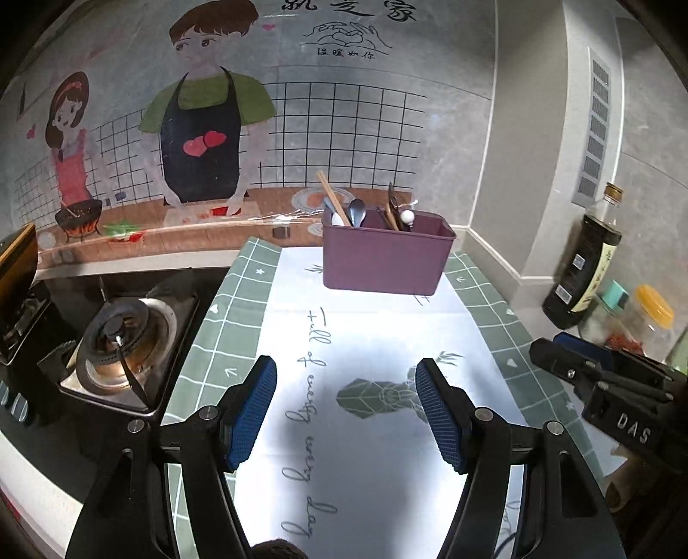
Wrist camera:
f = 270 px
From where the camera stands, is pixel <259, 127> or the gas burner near <125, 340> closer? gas burner near <125, 340>
How far is the white spoon near <338, 220> from me, looking through this camera (metres)? Leave out the unit. 0.373
Assess if the green-and-white cloth near <232, 310> is at a larger distance from the camera than the metal spoon near <357, 212>. Write 1 for yes and 0 for no. 0
So how far away from us is pixel <307, 156> in this picture (metres)? Leave out the unit. 0.411
Say which is nearer to the lens: pixel <352, 443> or the purple utensil bin near <383, 258>. pixel <352, 443>
